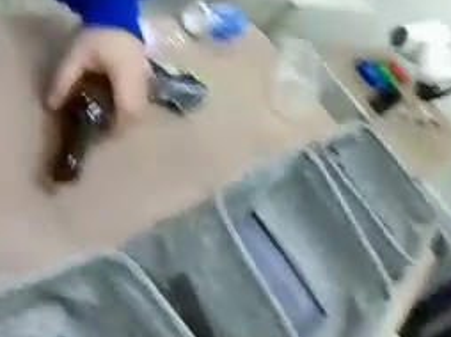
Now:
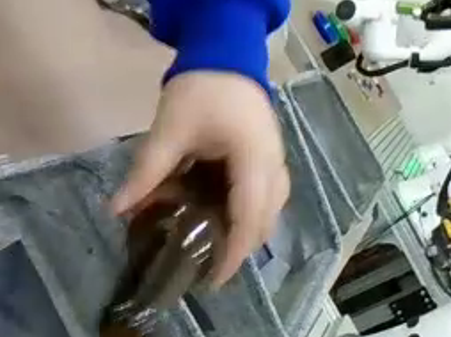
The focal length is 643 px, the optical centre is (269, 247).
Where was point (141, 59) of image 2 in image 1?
[174, 143]
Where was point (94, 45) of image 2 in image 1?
[120, 135]
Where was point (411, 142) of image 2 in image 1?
out of view
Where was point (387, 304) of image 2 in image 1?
out of view
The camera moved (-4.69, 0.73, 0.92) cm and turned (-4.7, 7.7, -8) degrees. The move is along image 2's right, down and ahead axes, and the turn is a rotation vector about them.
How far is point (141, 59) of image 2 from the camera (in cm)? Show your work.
In image 1: (174, 143)
Lens distortion: too large to triangulate
Estimated depth ≈ 71.7 cm
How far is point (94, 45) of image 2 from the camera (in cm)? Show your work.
In image 1: (120, 135)
Lens distortion: too large to triangulate
Estimated depth ≈ 64.2 cm
